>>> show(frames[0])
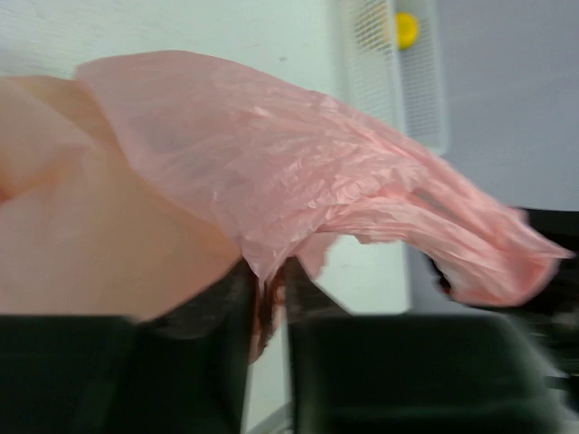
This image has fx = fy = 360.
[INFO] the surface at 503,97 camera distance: 28 in
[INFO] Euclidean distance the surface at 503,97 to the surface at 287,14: 19 in
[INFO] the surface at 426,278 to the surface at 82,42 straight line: 32 in
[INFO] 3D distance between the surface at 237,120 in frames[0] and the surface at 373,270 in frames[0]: 23 in
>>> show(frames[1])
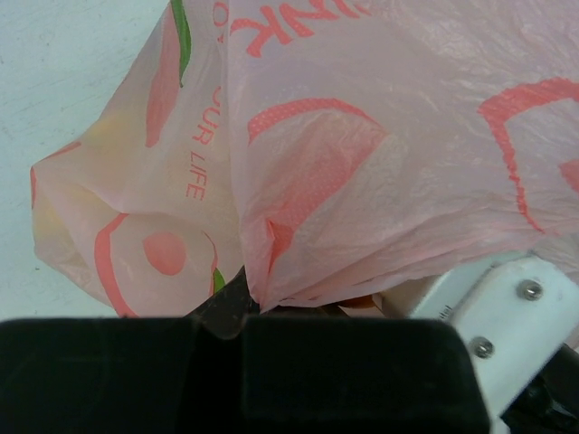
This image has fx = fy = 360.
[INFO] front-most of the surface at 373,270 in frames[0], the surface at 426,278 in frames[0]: The surface at 373,270 in frames[0]
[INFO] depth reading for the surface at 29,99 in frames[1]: 12 in
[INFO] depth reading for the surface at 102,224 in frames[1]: 10 in
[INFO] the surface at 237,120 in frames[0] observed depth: 6 in
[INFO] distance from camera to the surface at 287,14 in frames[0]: 21 in
